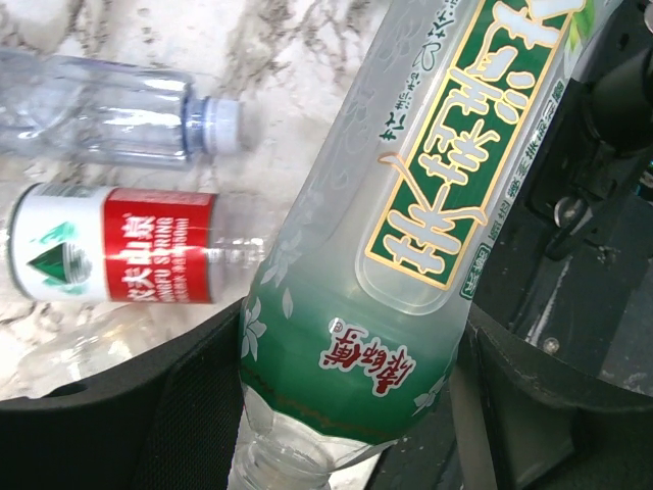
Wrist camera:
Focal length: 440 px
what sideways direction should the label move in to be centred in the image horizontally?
Right.
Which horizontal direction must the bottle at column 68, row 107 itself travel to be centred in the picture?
Right.
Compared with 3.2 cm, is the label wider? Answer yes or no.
Yes.
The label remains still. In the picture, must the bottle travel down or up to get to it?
Down.
